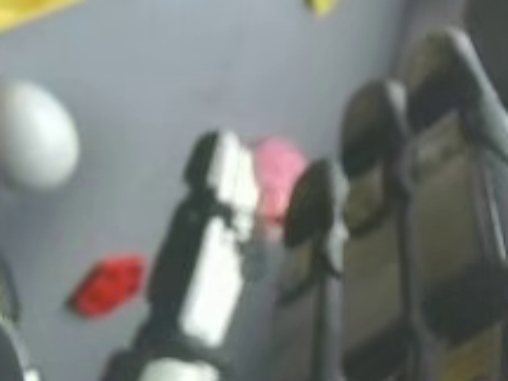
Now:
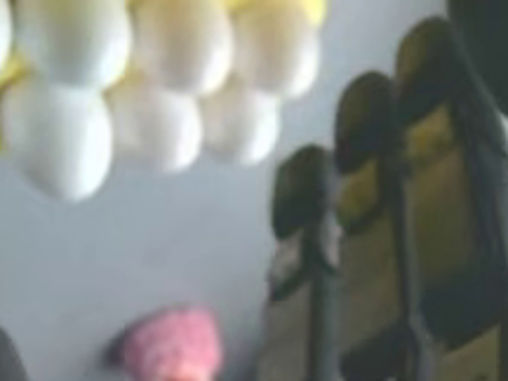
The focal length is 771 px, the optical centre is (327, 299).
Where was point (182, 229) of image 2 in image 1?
[217, 62]
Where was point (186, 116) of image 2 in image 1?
out of view
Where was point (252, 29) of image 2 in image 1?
out of view
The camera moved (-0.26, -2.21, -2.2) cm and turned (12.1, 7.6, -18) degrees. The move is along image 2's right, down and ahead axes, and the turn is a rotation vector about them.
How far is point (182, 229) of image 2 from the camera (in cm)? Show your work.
Same point in image 1: (217, 62)
Lens distortion: small
With the camera's turn undone = (217, 62) rotated by (-12.1, -7.6, 18) degrees = (172, 189)
Disparity in y = 189 − 229 = -40 px
Pixels from centre = 189 − 299 = -110 px
Depth = (focal length × move down − pixels from centre × move ahead) / disparity = (771 × (-2.21) − (-110) × (-2.2)) / (-40) = (-1703.91 − 242) / (-40) = -1945.91 / (-40) = 48.6 cm
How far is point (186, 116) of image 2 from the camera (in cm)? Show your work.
Same point in image 1: out of view, so can't triangulate
Depth ≈ 33.3 cm
